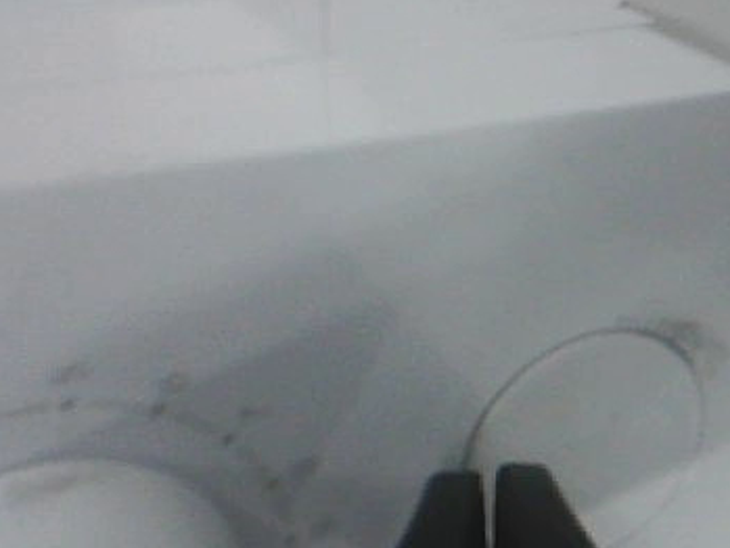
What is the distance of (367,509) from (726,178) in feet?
0.18

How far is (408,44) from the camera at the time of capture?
13.9cm

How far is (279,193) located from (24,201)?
0.073ft

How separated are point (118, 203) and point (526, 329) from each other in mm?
46

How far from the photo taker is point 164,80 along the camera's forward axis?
122mm

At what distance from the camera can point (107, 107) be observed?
11.2 cm

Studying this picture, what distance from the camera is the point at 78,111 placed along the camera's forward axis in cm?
11.1

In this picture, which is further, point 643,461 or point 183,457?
point 643,461

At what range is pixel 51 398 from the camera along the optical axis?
0.332ft

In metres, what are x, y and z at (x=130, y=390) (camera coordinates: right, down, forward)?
(-0.022, 0.011, 0.103)

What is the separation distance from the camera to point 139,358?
0.10 metres

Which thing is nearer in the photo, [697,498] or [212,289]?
[212,289]

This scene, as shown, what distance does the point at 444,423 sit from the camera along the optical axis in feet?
0.39

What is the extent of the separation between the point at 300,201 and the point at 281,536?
3.9cm

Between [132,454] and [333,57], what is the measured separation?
56 mm

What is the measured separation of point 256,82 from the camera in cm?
12.2

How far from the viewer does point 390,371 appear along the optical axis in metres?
0.11

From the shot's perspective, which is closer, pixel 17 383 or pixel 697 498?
pixel 17 383

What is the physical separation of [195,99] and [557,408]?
0.178 ft

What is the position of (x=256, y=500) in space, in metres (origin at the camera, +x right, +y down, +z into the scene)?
(-0.011, 0.024, 0.113)

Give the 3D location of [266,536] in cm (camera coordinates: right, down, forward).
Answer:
(-1.1, 2.9, 11.5)
